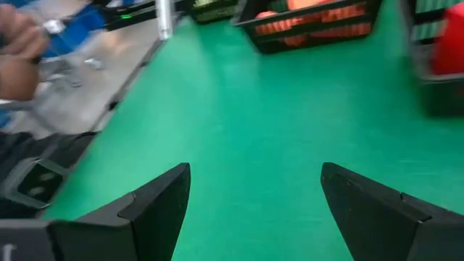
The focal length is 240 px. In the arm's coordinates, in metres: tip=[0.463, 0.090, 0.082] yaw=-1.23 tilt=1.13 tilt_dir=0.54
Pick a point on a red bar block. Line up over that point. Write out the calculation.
Red bar block: pixel (448, 61)
Where the gripper would land: (289, 225)
Gap right in the picture ≈ 0.134 m
Gap up in the picture ≈ 0.091 m
Picture right, in the arm's axes = (cos(yaw), sin(yaw)) = (cos(-1.23), sin(-1.23)) = (0.334, -0.942)
Picture up, in the arm's axes = (-sin(yaw), cos(yaw)) = (0.942, 0.334)
Move = gap right × picture right + gap up × picture up = 0.134 × (0.334, -0.942) + 0.091 × (0.942, 0.334) = (0.130, -0.096) m
Goal = tip + move = (0.463, 0.090) + (0.130, -0.096) = (0.593, -0.006) m
Length of the move = √(0.130² + (-0.096)²) = 0.162 m
Lined up before moving (within 0.02 m)? 0.162 ≥ 0.02, so no
